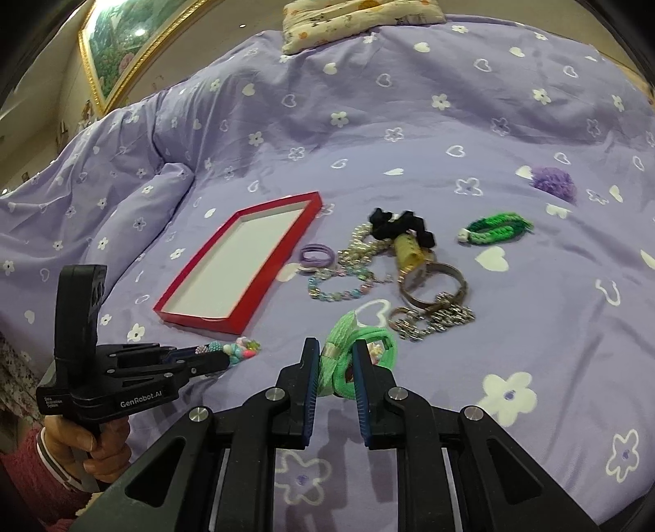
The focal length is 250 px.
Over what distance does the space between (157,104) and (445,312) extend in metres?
1.233

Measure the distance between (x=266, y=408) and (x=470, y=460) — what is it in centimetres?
6.2

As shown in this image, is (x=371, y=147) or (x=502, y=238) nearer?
(x=502, y=238)

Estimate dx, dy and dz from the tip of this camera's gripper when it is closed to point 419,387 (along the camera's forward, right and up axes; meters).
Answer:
(0.026, 0.059, -0.037)

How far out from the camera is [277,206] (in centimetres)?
47.8

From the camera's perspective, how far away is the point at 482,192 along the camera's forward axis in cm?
30.6

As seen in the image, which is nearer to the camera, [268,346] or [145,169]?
[268,346]

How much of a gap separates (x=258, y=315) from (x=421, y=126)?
507 mm

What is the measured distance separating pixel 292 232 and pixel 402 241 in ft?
0.569

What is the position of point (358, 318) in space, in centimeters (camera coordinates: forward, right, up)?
(22.8, 2.3, -3.5)

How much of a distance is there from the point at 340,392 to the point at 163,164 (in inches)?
43.63

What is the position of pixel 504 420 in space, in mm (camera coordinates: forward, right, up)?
(109, 104, -85)

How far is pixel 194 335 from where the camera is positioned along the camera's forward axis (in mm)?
285

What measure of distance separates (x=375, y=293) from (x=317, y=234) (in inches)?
6.37

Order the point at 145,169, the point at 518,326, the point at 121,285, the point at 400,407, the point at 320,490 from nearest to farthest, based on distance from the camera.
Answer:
the point at 400,407 < the point at 320,490 < the point at 518,326 < the point at 121,285 < the point at 145,169

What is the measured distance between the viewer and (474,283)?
0.213 m

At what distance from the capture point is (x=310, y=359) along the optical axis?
3.97 inches

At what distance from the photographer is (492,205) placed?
10.99 inches

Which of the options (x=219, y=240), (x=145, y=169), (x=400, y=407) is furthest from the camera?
(x=145, y=169)

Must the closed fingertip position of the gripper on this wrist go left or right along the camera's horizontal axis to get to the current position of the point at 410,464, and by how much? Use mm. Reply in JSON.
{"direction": "right", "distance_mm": 17}

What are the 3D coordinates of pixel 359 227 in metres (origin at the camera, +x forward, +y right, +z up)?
(0.327, 0.035, 0.070)

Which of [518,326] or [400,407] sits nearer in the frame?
[400,407]

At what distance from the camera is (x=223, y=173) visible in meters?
0.676

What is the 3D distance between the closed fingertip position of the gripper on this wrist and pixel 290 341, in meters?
0.103

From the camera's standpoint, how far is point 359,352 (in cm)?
10.8

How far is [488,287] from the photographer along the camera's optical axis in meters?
0.202

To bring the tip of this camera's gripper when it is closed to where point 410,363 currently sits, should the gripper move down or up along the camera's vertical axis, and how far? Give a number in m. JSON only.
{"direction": "down", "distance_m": 0.025}
